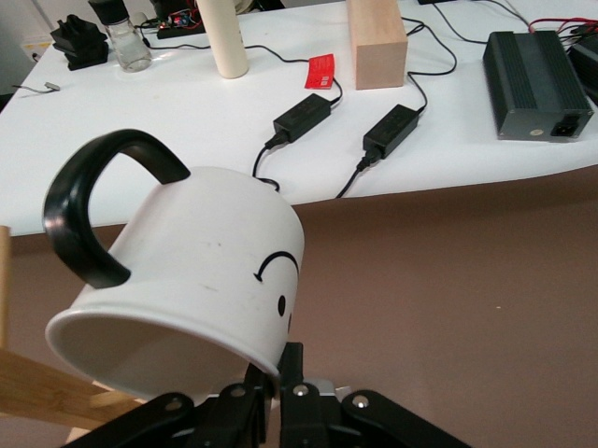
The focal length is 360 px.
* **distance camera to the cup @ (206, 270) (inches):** 5
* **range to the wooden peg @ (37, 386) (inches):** 9
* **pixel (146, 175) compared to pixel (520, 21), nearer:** pixel (146, 175)
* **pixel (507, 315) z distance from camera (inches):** 17
